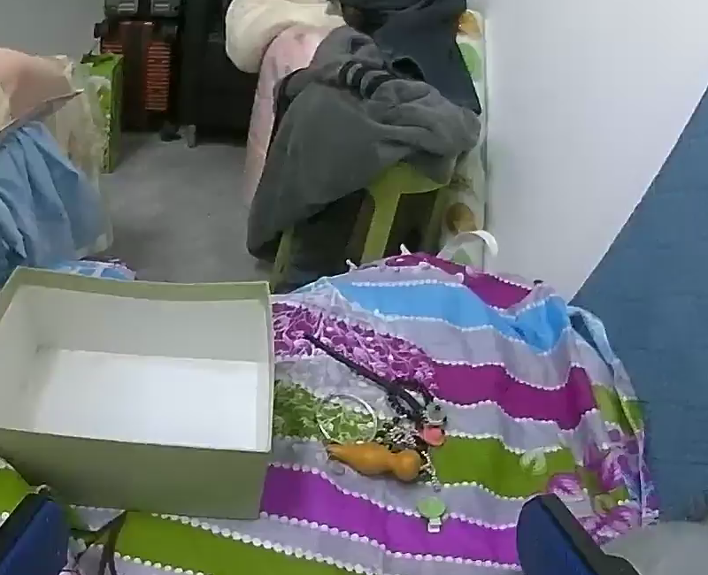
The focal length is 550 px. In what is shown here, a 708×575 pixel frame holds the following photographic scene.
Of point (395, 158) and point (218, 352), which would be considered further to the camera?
point (395, 158)

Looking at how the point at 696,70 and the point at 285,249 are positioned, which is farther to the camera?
the point at 285,249

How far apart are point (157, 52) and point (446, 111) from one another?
45.11 inches

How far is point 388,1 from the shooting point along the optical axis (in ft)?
3.852

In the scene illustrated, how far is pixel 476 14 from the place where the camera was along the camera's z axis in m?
1.203

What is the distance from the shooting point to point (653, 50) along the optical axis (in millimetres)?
655

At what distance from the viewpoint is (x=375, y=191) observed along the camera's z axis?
99.5cm

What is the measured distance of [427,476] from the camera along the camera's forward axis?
0.495 m

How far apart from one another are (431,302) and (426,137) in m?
0.364

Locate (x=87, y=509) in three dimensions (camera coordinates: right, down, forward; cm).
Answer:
(-21.8, 18.1, 38.4)

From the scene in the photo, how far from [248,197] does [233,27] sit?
503 mm

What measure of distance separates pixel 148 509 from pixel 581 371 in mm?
498

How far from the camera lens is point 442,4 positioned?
1166 millimetres

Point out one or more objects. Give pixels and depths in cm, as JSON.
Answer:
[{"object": "open grey-green box", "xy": [117, 384], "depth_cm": 49.2}, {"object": "small green clip", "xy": [429, 509], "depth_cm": 46.4}, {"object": "striped cloth", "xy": [373, 523], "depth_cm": 43.7}]

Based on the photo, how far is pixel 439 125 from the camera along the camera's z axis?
0.931 m

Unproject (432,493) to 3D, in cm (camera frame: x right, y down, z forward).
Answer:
(7.7, 19.1, 48.5)

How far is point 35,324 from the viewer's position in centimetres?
47.8
